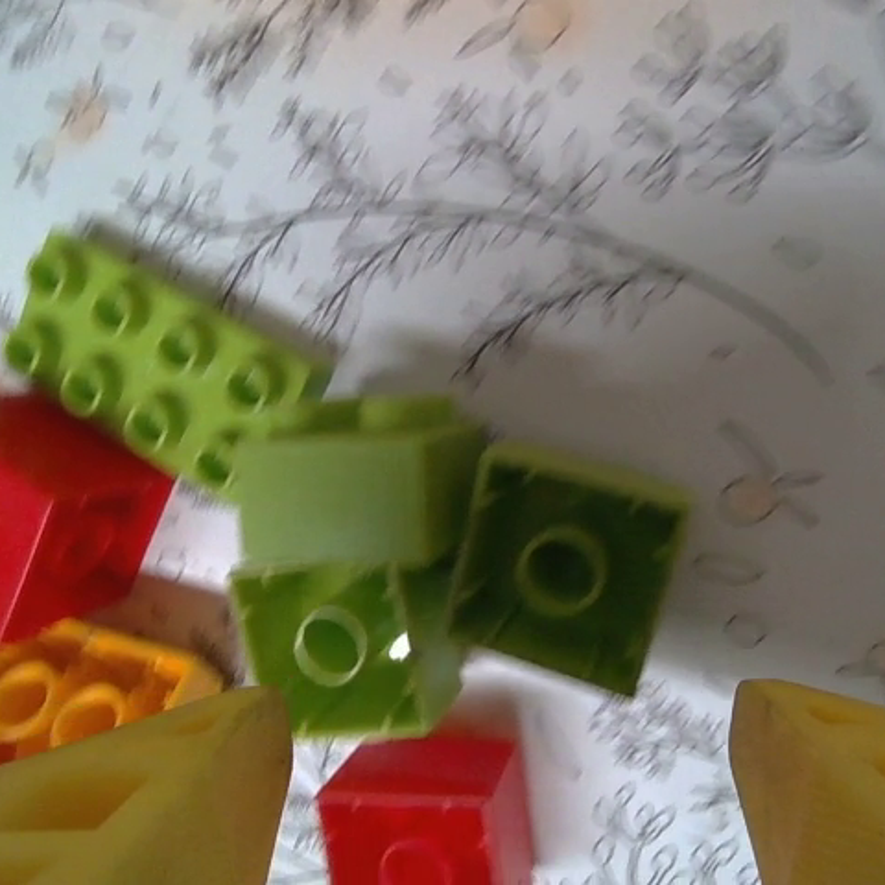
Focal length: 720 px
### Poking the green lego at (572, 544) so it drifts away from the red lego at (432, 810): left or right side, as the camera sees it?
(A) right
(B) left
B

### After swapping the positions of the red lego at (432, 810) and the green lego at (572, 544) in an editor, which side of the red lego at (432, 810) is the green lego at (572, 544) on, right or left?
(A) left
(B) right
A

